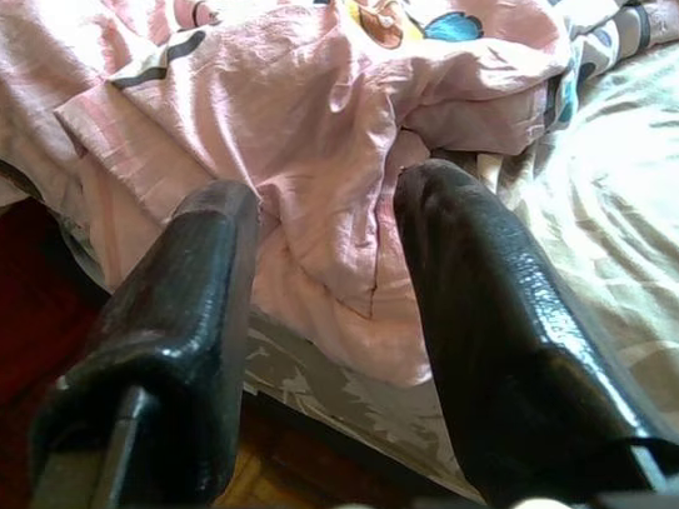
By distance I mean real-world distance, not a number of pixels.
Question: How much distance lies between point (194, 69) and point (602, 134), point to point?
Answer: approx. 30.8 centimetres

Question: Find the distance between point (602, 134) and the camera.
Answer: approx. 38.8 centimetres

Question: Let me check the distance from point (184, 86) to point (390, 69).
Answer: approx. 14.0 centimetres

